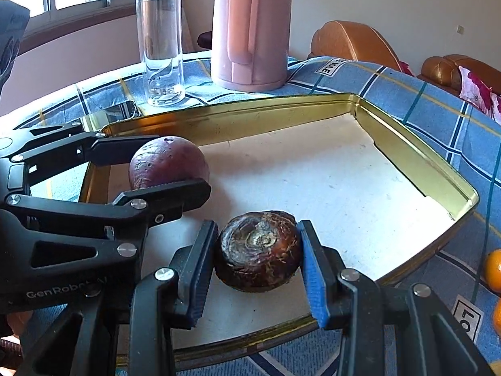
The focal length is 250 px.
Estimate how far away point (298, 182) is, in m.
0.216
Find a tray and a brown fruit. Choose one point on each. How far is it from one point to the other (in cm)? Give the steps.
Tray: at (268, 319), depth ≈ 12.1 cm
Brown fruit: at (259, 252), depth ≈ 9.7 cm
Difference in the image plane ≈ 5.3 cm
Depth difference = 12.1 − 9.7 = 2.4 cm
Distance = √(difference in the image plane² + depth difference²) = √(5.3² + 2.4²) = 5.8 cm
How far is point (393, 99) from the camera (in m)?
0.315
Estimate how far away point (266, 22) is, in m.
0.328
